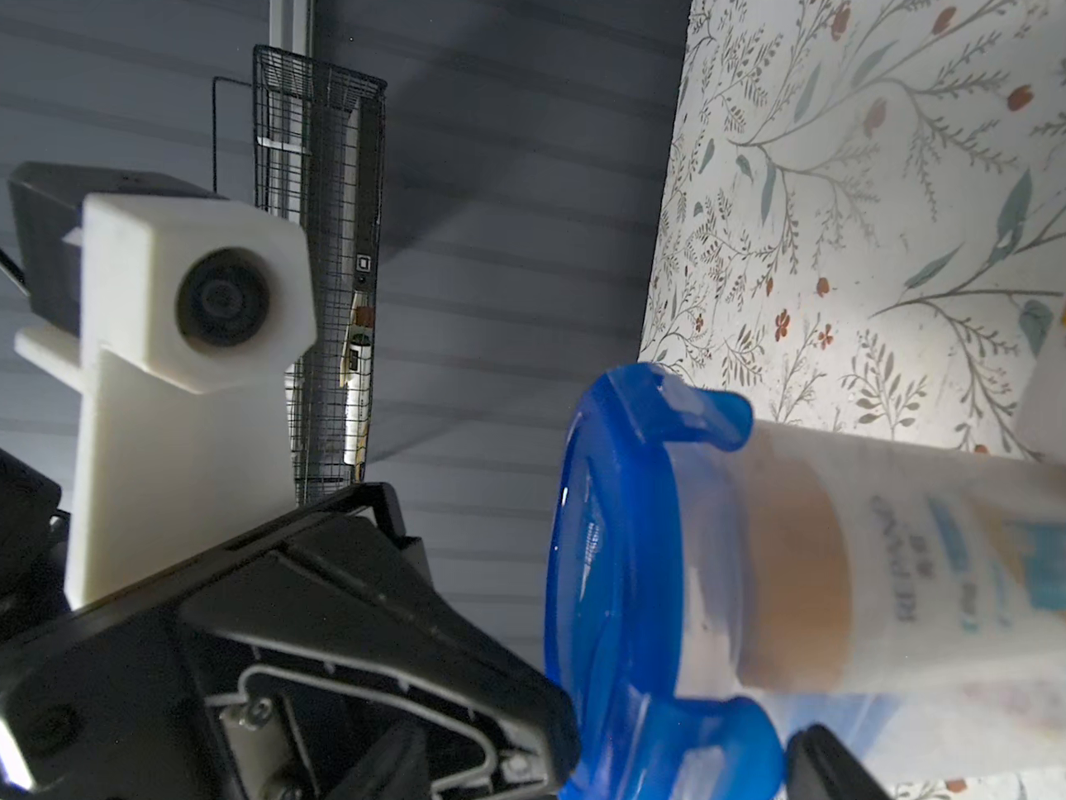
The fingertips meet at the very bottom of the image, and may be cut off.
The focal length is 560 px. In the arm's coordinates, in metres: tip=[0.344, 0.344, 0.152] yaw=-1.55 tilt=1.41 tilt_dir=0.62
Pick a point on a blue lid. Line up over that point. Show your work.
Blue lid: pixel (658, 738)
Spot straight below the gripper: (904, 758)
Error right in the image ≈ 0.011 m, after correcting for the viewing angle (in raw pixels, the point is left of the landing spot)
Error up in the image ≈ 0.002 m
Image right, in the arm's axes = (cos(yaw), sin(yaw)) = (cos(-1.55), sin(-1.55)) = (0.021, -1.000)
Image up, in the arm's axes = (-sin(yaw), cos(yaw)) = (1.000, 0.021)
Move = error right * image right + error up * image up = 0.011 * (0.021, -1.000) + 0.002 * (1.000, 0.021) = (0.002, -0.011) m
Target = tip + move = (0.344, 0.344) + (0.002, -0.011) = (0.346, 0.333) m
Length of the move = sqrt(0.002^2 + (-0.011)^2) = 0.011 m
Lined up to begin with (within 0.02 m)? 0.011 < 0.02, so yes
